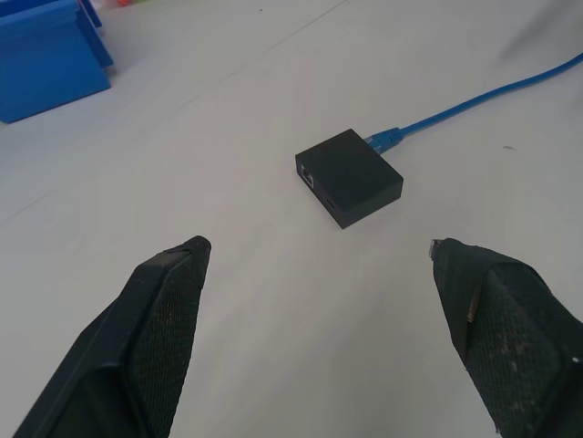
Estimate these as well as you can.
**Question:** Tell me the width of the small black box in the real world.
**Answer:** 4.9 centimeters

